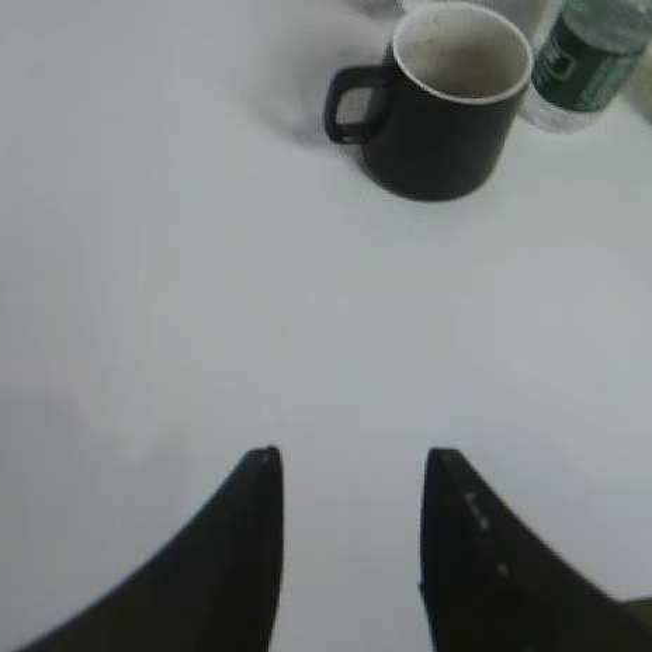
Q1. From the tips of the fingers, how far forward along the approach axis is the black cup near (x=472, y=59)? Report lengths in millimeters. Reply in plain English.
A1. The forward offset of the black cup near (x=472, y=59) from the gripper's fingertips along the gripper's pointing direction is 359 mm.

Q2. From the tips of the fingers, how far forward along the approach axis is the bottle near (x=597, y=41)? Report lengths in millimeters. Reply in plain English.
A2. The forward offset of the bottle near (x=597, y=41) from the gripper's fingertips along the gripper's pointing direction is 344 mm.

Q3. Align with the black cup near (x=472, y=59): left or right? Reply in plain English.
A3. Compared with the jaws, the black cup near (x=472, y=59) is off to the right.

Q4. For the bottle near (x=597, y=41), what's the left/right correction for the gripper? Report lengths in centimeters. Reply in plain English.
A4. Lining my fingers up with the bottle near (x=597, y=41) takes a sideways move of 14.9 cm to the right.

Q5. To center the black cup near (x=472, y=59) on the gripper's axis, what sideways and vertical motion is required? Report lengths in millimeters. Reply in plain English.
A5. To line the gripper up with the black cup near (x=472, y=59) in its own frame, it should move 78 mm to the right and 68 mm up.

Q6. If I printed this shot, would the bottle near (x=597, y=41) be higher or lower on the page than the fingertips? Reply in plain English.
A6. In the shot, the bottle near (x=597, y=41) appears higher than the fingertips.

